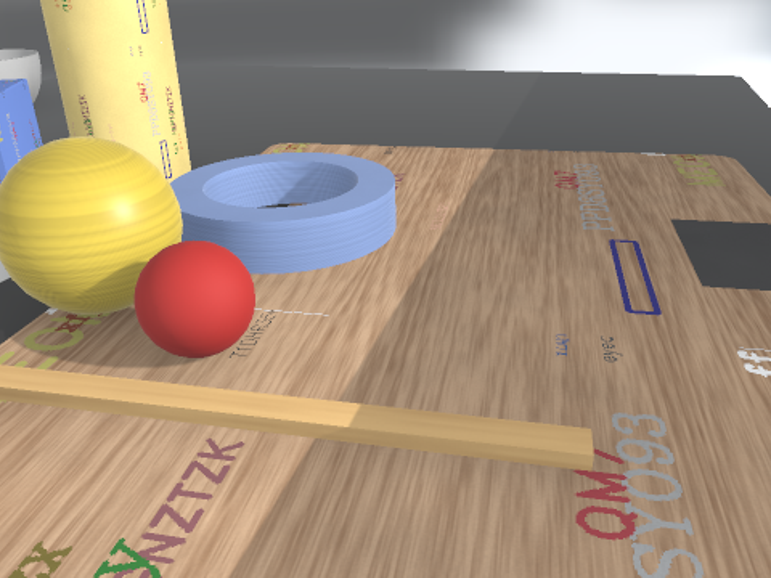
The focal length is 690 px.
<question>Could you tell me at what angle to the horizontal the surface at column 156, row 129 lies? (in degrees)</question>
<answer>approx. 90 deg</answer>
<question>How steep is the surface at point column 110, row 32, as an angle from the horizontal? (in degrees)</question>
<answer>approx. 90 deg</answer>
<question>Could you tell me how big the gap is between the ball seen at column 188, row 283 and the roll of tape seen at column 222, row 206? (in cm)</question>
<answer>approx. 4.4 centimeters</answer>
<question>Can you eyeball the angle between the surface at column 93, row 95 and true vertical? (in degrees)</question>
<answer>approx. 0 deg</answer>
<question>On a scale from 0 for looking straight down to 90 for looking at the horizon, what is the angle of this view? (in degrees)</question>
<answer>approx. 64 deg</answer>
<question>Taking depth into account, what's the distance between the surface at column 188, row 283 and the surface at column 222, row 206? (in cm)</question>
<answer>approx. 10.0 centimeters</answer>
